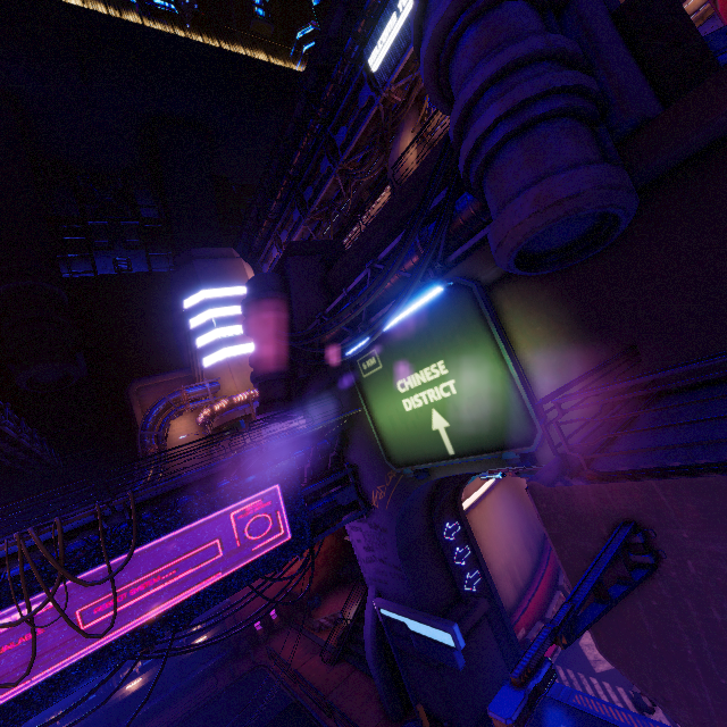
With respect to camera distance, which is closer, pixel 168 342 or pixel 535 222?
pixel 535 222

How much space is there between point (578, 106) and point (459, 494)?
18717 mm

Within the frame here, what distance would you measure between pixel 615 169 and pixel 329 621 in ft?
118

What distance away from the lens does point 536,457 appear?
1128 centimetres

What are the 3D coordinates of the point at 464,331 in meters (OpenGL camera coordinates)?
(3.20, 1.03, -11.55)

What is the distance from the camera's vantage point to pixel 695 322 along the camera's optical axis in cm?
772

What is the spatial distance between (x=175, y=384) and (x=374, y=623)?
3710 centimetres

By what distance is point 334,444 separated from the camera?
19.1 meters

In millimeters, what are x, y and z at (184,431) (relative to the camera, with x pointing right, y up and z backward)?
(-21872, -8263, -44438)

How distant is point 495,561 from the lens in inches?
886

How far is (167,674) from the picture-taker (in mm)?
30062

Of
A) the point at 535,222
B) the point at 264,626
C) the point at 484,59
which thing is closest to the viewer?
the point at 535,222

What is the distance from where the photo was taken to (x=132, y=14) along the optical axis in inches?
2520

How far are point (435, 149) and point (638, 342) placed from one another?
1090 centimetres

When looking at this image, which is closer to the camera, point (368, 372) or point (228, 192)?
point (368, 372)

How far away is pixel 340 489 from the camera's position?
1981cm

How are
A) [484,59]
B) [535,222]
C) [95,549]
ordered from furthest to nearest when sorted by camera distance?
[95,549], [484,59], [535,222]

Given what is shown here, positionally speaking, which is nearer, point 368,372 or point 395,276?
point 395,276

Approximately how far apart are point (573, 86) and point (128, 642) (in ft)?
64.9

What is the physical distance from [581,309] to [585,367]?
154 centimetres

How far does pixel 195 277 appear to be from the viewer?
43.1 metres

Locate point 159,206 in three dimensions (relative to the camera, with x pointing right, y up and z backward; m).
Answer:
(-36.18, 27.92, -64.50)

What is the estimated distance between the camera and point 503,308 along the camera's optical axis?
36.2 ft
